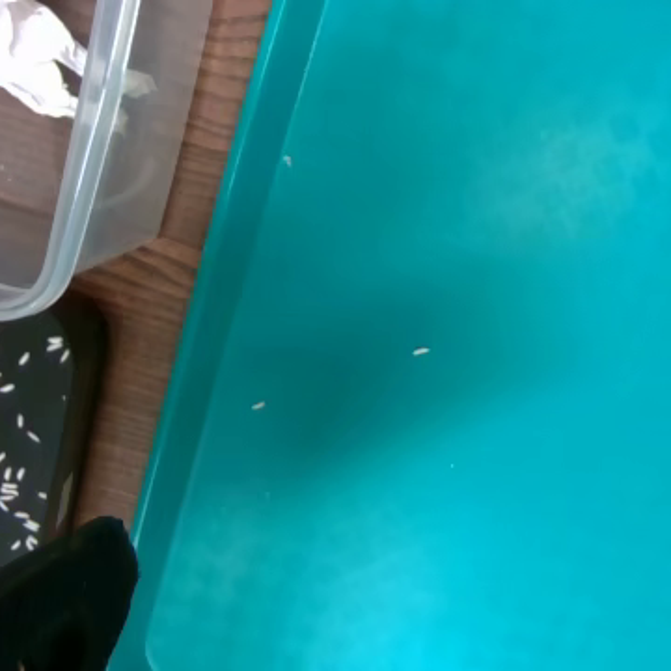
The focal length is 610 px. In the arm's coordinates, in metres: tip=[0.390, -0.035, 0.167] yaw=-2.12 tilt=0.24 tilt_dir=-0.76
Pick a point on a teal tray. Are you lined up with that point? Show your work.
Teal tray: at (584, 207)
Where the gripper would land: (399, 330)
Offset right in the image ~ 0.076 m
Offset up in the image ~ 0.054 m
Image right, in the arm's axes = (cos(yaw), sin(yaw)) = (cos(-2.12), sin(-2.12)) = (-0.522, -0.853)
Image up, in the arm's axes = (-sin(yaw), cos(yaw)) = (0.853, -0.522)
Move = offset right * image right + offset up * image up = 0.076 * (-0.522, -0.853) + 0.054 * (0.853, -0.522) = (0.006, -0.093) m
Goal = tip + move = (0.390, -0.035) + (0.006, -0.093) = (0.396, -0.128) m
Length of the move = sqrt(0.006**2 + (-0.093)**2) = 0.093 m
Lined up (within 0.02 m)? 0.093 >= 0.02, so no
